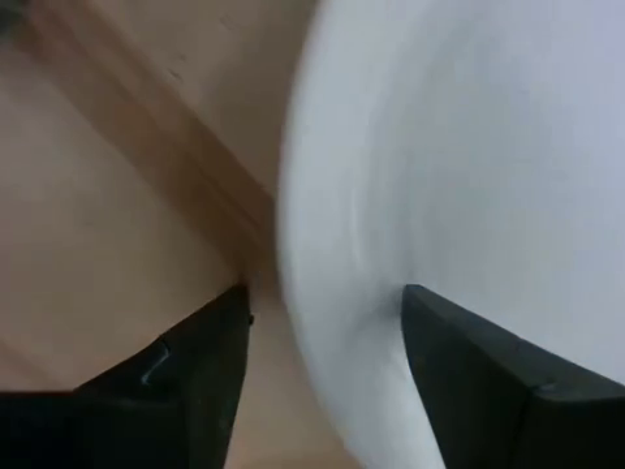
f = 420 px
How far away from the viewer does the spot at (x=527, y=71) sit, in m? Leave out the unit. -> 0.100
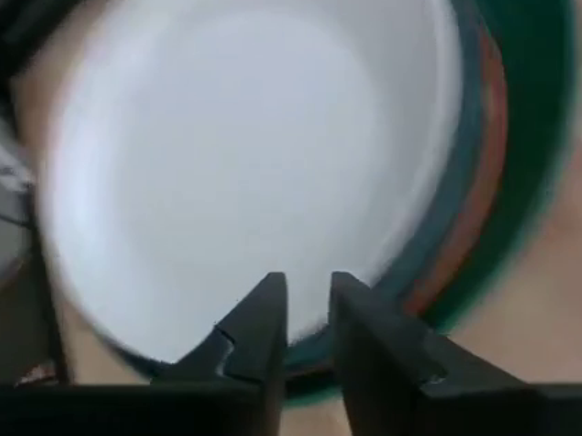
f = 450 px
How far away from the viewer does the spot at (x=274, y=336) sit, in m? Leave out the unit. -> 0.073
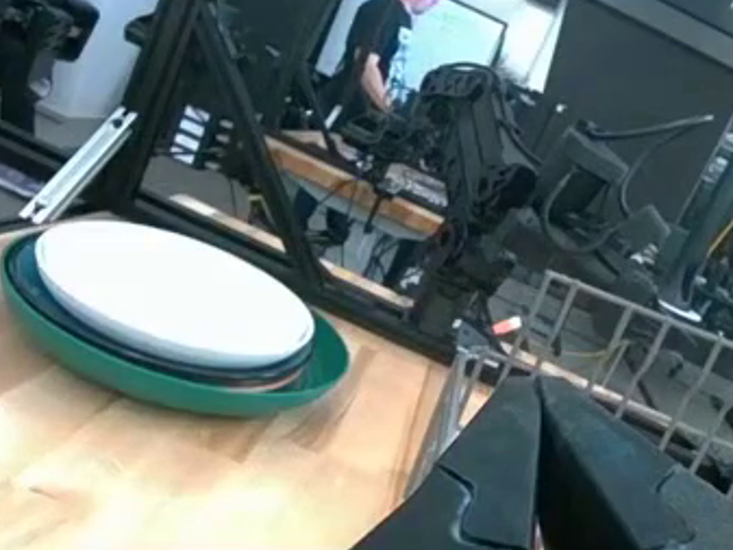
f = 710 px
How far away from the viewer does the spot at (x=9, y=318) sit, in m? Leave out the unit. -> 0.509
